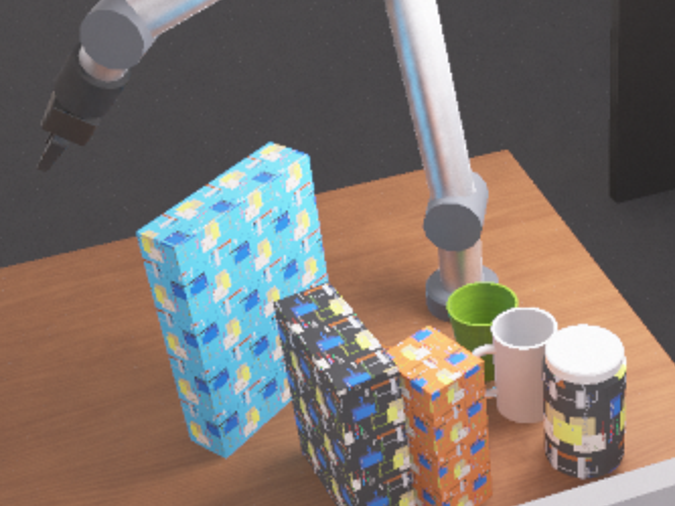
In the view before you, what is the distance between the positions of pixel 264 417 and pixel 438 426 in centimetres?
30.6

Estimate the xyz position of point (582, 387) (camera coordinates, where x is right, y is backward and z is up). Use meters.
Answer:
(0.247, -1.170, -0.136)

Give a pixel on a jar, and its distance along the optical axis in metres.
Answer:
(584, 401), 1.177 metres

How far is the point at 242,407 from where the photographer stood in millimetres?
1339

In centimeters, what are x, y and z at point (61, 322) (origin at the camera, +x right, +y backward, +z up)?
(-36.5, -159.5, -9.3)

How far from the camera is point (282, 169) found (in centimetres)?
127.6

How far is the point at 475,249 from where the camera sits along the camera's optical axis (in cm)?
144.8

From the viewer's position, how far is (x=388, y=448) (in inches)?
45.55

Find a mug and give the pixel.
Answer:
(519,363)

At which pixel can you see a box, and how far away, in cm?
(347, 411), 110.9 cm

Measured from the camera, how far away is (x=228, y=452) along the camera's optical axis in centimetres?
134.3

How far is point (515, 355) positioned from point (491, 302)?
0.141 m

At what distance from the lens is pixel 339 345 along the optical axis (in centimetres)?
114.4

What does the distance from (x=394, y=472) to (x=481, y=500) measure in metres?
0.119

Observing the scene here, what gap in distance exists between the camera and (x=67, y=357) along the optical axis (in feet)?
5.029

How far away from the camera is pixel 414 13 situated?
1265 mm

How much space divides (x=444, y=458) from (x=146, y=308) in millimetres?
580
